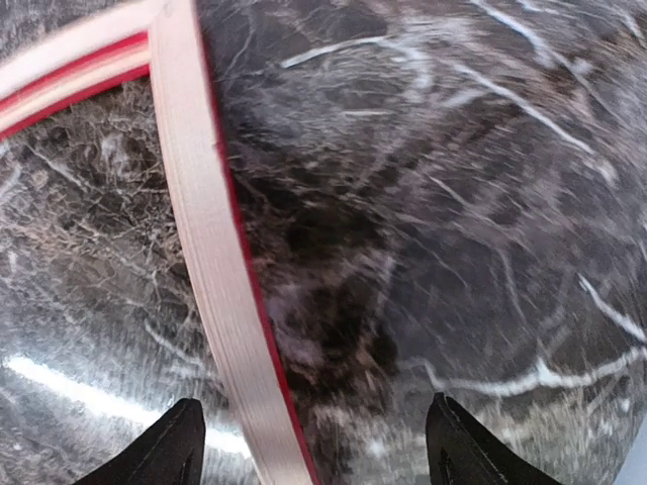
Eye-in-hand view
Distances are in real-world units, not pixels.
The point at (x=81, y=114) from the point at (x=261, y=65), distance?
7.4 centimetres
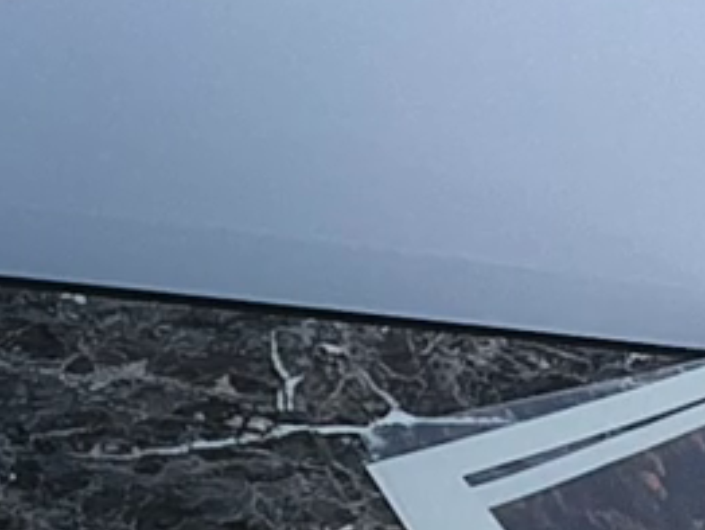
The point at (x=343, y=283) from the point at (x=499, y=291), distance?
11.0 centimetres
